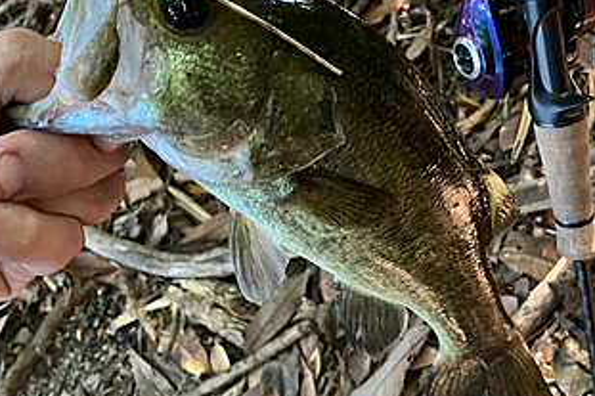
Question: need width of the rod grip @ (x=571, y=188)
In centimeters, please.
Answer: Looks like 2.6 cm.

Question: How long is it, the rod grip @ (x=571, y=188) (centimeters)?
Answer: It's about 8.5 cm long.

